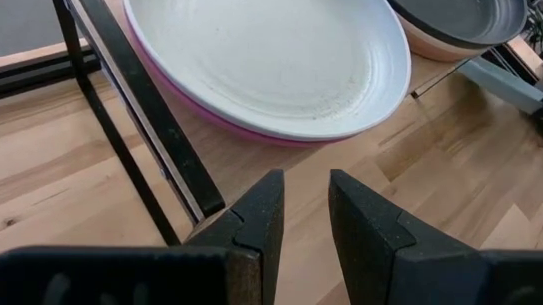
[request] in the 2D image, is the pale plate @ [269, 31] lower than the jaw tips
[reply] No.
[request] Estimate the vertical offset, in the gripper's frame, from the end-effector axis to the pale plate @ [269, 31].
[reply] Move 4.1 centimeters up.
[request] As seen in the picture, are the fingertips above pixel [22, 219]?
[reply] Yes.
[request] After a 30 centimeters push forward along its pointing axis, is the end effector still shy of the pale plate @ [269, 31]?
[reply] no
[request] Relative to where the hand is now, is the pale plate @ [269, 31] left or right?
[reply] Left, as far as I can tell.
